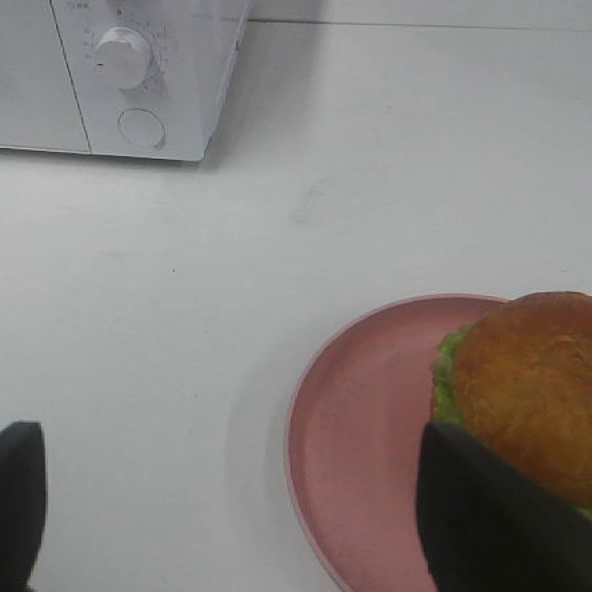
- range to the burger from gripper tips (centimetres): 19.1
- measured fingertip distance to the pink plate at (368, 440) (centimetres): 27.0
